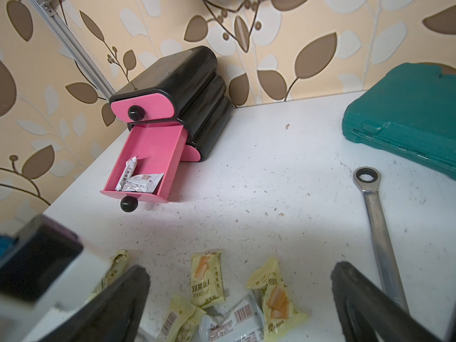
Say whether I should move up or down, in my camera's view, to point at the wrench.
down
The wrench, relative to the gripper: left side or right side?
right
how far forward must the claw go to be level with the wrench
0.081 m
